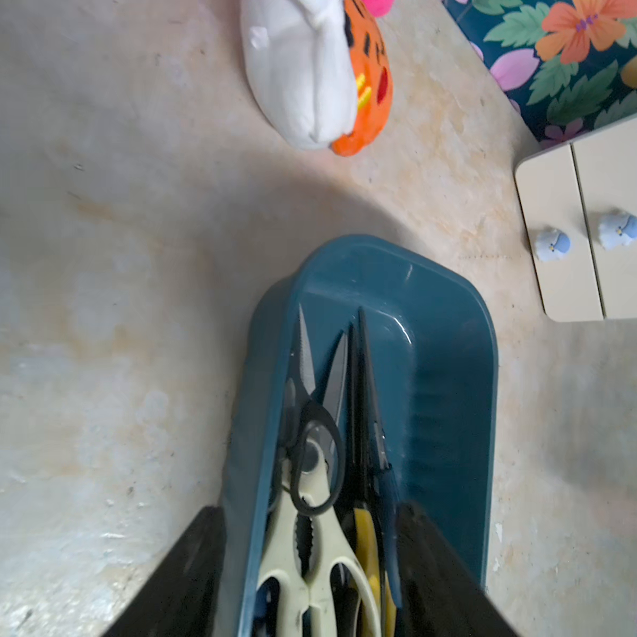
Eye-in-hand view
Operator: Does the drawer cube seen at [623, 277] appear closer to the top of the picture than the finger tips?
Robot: Yes.
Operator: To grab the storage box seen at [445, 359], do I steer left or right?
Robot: That's right.
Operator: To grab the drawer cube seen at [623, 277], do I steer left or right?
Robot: That's right.
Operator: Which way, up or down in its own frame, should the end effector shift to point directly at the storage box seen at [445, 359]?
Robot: You'd move down.
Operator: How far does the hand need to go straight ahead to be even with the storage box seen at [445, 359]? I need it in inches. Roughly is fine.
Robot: Roughly 6 in ahead of the tips.
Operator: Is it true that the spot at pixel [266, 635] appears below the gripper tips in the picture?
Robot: Yes.
